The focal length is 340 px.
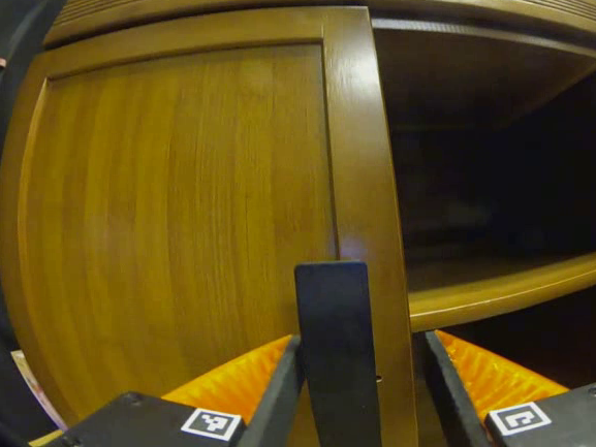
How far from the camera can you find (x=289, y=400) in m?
0.114

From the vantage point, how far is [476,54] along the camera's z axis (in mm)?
203

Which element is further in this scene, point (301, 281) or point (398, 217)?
point (398, 217)

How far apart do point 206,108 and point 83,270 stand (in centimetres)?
13.1

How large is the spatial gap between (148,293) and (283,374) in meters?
0.093

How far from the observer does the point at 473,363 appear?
10.2 cm

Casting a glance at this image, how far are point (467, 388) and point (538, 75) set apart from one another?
317 mm

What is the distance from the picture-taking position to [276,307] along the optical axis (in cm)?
16.3

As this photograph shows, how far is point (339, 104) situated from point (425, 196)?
38.8cm

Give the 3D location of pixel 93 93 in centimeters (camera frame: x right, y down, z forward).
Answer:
(-13.9, -8.7, 17.0)

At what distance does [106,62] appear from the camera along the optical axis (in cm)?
16.9

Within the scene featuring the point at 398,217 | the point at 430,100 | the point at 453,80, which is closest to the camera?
the point at 398,217

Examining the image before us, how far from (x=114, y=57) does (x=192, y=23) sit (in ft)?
0.194

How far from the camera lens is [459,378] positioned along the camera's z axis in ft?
0.312

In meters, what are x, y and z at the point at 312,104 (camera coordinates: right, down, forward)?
(0.006, -0.071, 0.165)

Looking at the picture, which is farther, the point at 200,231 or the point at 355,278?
the point at 200,231

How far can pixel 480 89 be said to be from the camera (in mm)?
280

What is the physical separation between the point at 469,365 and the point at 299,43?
200 millimetres

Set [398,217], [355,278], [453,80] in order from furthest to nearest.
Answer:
[453,80] → [398,217] → [355,278]

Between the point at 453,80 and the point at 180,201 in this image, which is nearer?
the point at 180,201

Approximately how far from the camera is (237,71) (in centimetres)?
16.6

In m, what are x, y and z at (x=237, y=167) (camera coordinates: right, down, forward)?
(-0.032, -0.031, 0.165)

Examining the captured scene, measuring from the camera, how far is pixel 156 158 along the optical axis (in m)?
0.167
